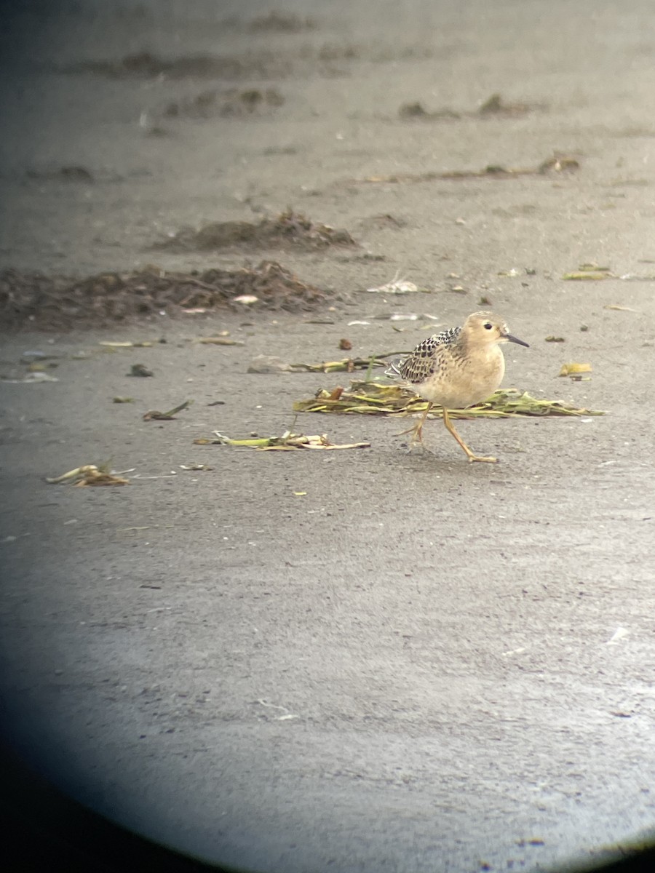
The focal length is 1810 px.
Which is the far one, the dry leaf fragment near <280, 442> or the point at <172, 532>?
The dry leaf fragment near <280, 442>.
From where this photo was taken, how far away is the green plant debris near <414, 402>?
Around 191.8 centimeters.
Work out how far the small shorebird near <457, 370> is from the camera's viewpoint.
Around 169.7 centimeters.
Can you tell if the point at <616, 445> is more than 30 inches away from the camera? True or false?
True.
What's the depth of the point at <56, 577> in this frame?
Around 143.1 centimeters.
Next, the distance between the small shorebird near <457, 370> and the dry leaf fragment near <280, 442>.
Around 20.0 centimeters.
